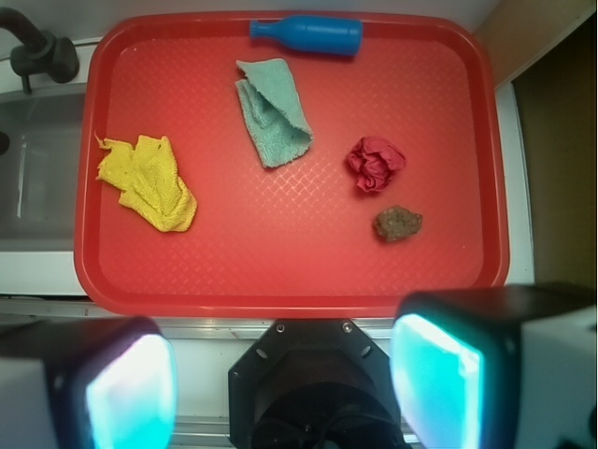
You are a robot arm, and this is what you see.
the red tray at (113, 281) depth value (millimeters)	287
sensor-to-point (331, 296) distance (millimeters)	287
range to point (312, 355) (millimeters)	246
which nearer point (571, 122) or point (21, 178)	point (571, 122)
